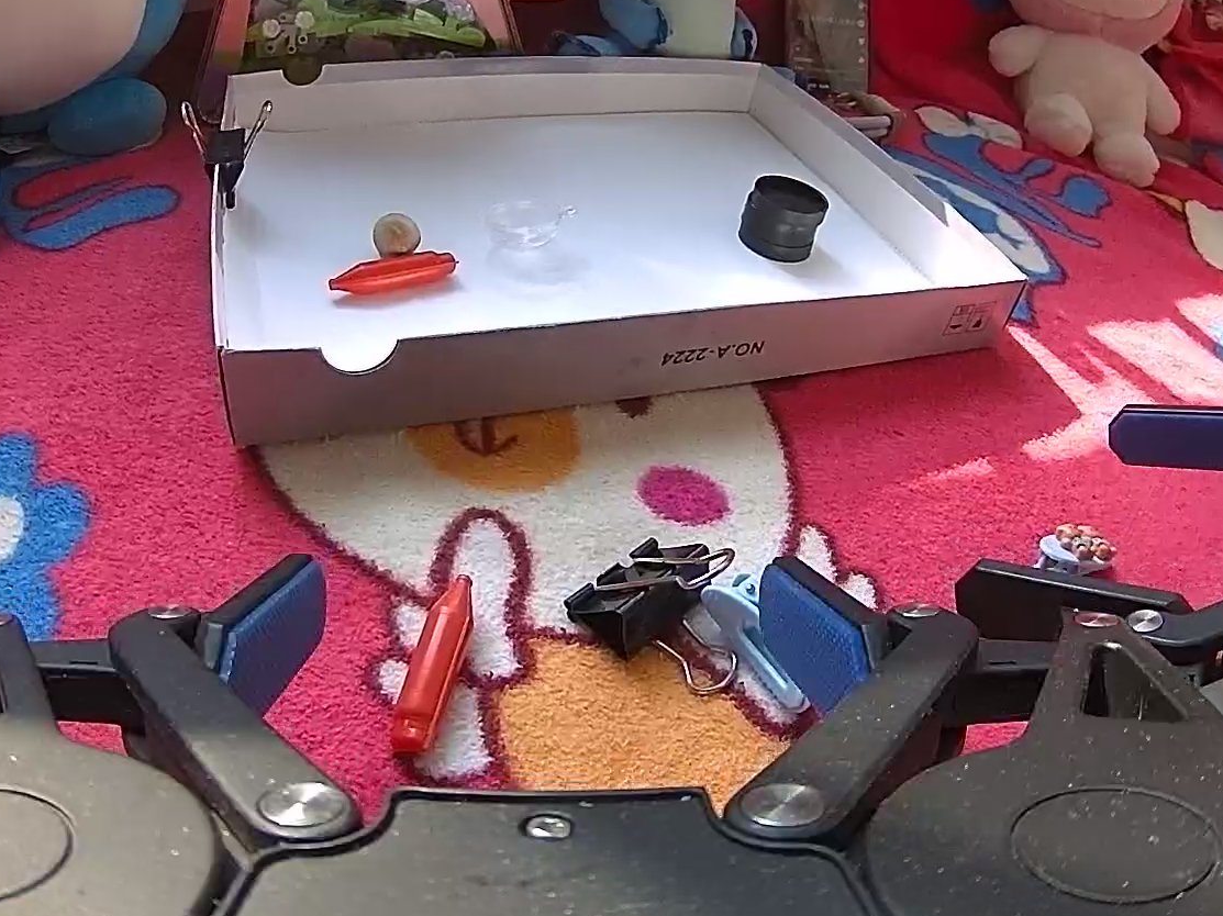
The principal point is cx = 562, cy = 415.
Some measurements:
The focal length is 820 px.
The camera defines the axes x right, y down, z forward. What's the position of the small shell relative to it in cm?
[-5.4, -4.8, 28.8]

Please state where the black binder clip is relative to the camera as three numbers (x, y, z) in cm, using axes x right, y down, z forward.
[2.2, 5.3, 18.7]

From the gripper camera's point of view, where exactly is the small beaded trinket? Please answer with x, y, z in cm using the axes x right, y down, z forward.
[16.6, 5.6, 21.5]

